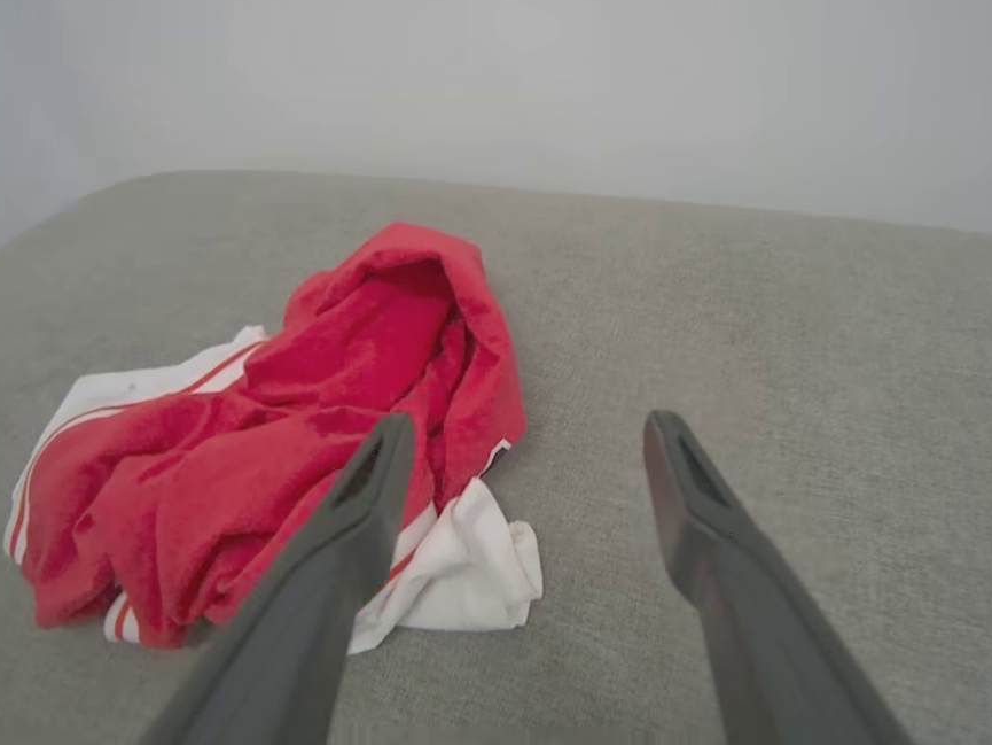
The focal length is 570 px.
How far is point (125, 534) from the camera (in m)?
0.183
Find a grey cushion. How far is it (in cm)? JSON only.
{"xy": [963, 396], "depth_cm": 24.9}
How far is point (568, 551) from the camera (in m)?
0.215
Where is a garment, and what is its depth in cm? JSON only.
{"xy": [194, 450], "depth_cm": 19.3}
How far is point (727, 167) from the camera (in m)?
0.546
